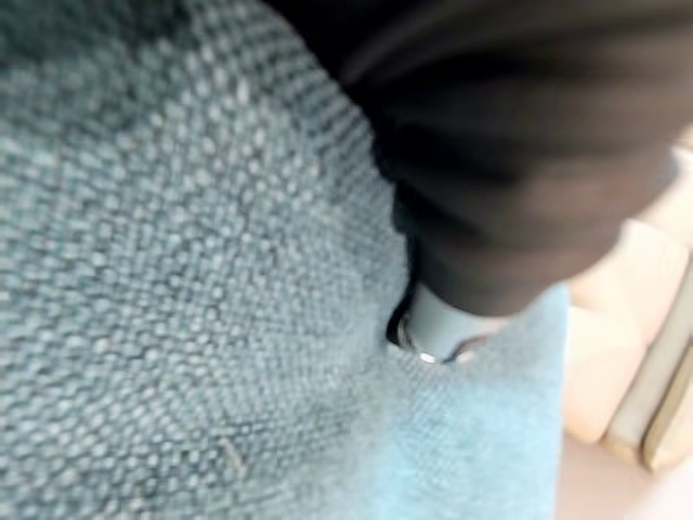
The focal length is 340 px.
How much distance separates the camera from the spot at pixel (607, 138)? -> 4.6 centimetres
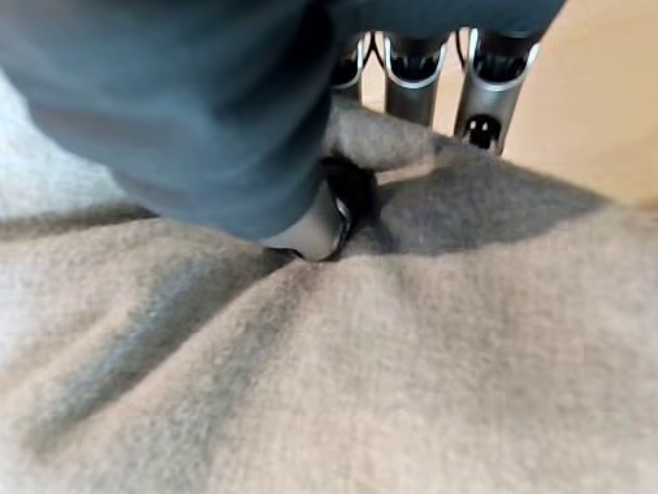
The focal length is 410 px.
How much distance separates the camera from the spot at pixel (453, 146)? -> 10.5 centimetres
